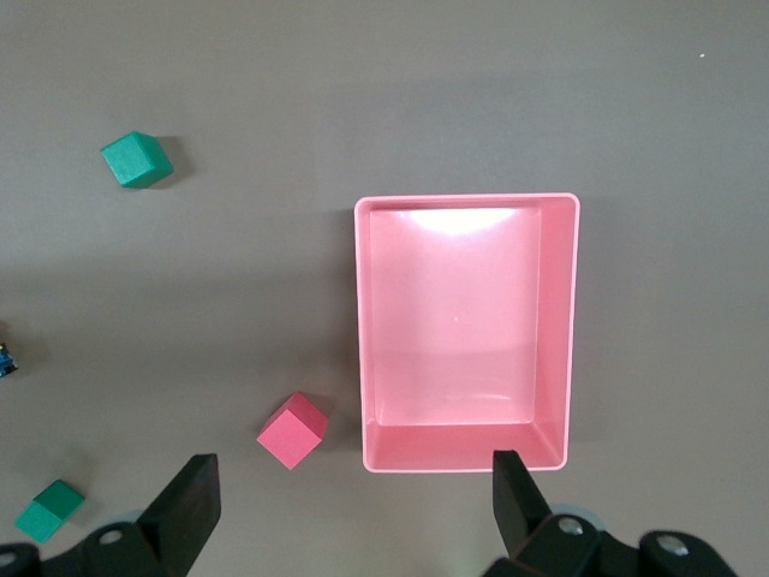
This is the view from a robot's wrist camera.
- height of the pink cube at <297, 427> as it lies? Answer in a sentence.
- As it sits, the pink cube at <297, 427> is 61 mm tall.
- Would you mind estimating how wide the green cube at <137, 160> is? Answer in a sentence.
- Side to side, the width of the green cube at <137, 160> is about 66 mm.
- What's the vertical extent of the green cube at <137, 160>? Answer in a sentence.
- As it sits, the green cube at <137, 160> is 50 mm tall.
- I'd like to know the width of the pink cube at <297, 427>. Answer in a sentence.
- The real-world width of the pink cube at <297, 427> is close to 80 mm.
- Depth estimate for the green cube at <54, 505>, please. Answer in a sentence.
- The green cube at <54, 505> appears at a camera distance of 639 mm.
